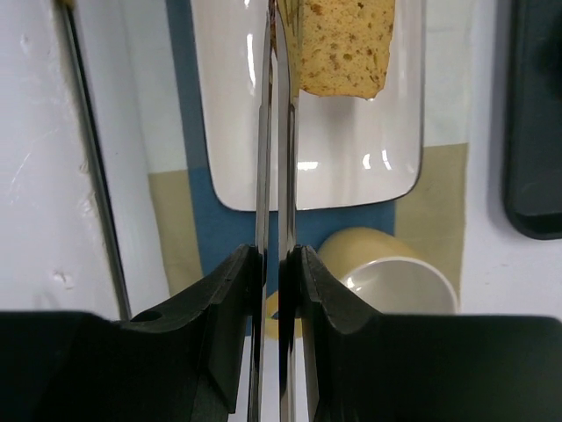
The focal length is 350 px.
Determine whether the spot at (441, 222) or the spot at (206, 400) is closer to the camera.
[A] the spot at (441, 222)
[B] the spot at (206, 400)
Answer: B
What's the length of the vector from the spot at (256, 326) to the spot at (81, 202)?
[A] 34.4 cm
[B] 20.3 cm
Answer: B
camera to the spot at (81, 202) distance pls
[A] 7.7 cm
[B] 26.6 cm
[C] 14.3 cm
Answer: B
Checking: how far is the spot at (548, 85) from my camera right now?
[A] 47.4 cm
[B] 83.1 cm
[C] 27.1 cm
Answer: C
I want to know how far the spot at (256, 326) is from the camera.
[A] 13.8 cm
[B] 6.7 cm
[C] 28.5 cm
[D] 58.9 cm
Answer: A
